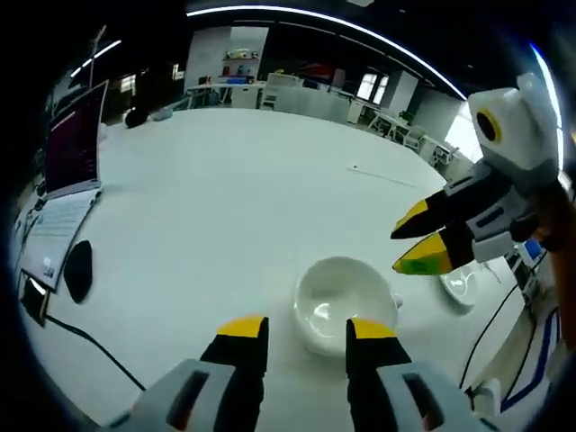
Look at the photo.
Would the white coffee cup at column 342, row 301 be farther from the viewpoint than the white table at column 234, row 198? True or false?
false
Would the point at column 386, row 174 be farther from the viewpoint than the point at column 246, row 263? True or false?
true
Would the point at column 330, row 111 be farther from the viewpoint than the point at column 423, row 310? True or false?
true
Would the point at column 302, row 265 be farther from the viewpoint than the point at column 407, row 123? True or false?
false
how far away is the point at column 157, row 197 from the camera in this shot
27.1 cm
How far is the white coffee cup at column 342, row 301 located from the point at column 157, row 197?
34.7 cm
